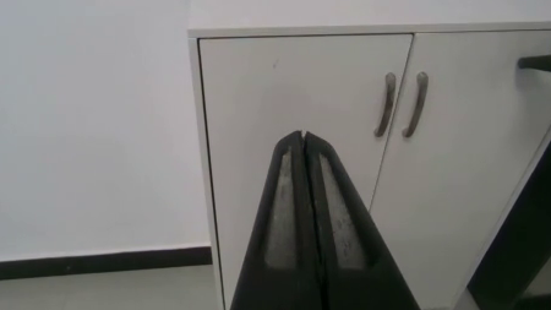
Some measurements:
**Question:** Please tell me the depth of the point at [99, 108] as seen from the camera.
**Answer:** In this image, the depth of the point at [99, 108] is roughly 819 millimeters.

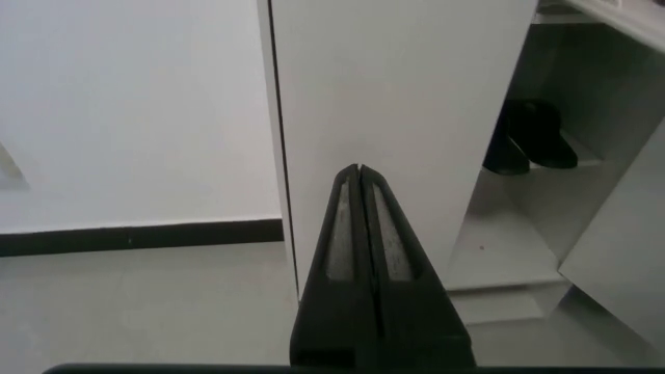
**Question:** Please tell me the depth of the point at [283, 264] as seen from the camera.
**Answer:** In this image, the depth of the point at [283, 264] is roughly 836 millimeters.

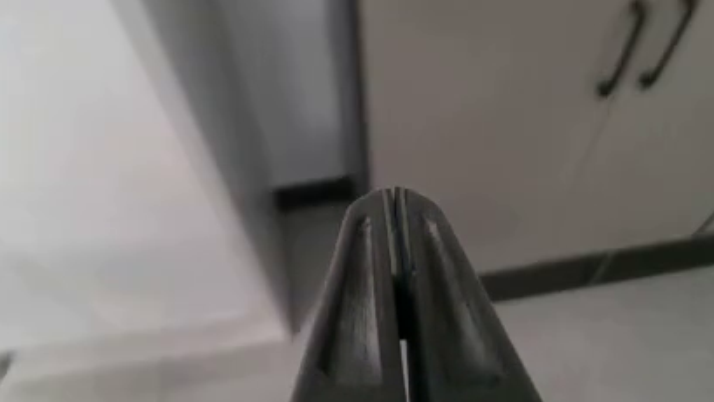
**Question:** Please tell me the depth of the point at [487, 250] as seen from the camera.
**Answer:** In this image, the depth of the point at [487, 250] is roughly 961 millimeters.

